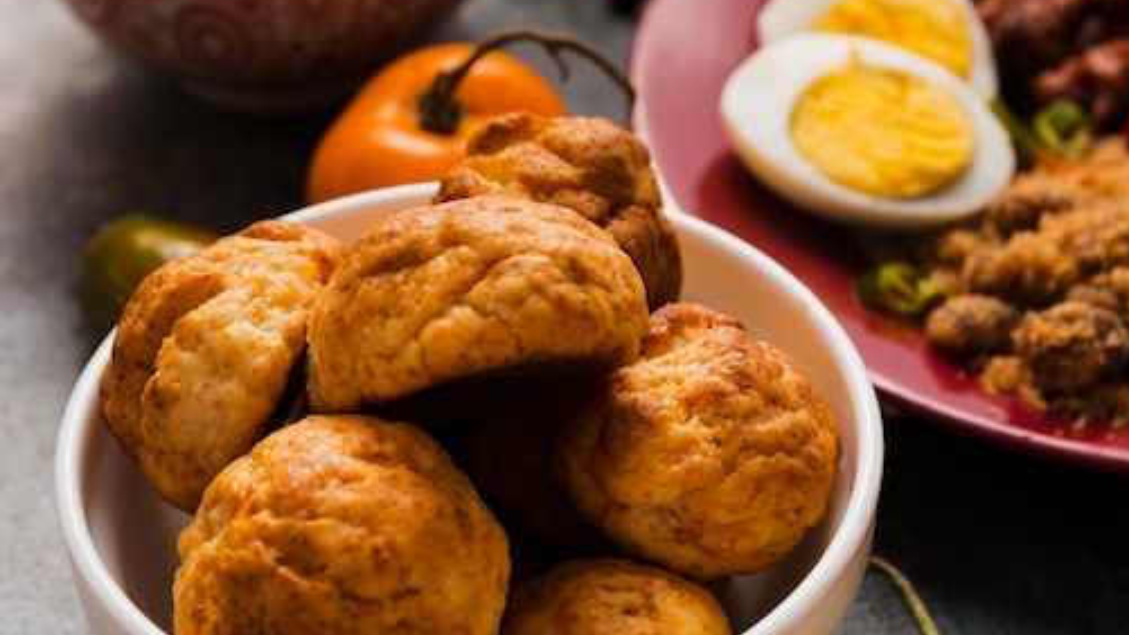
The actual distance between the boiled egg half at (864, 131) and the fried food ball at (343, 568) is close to 21.3 cm.
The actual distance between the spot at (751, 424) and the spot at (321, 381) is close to 6.9 cm.
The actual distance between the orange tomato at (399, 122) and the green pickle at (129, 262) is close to 7.0 cm.
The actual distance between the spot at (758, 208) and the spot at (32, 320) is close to 15.9 cm.
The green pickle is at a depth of 50.5 cm.
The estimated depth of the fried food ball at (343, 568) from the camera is 36.2 cm.
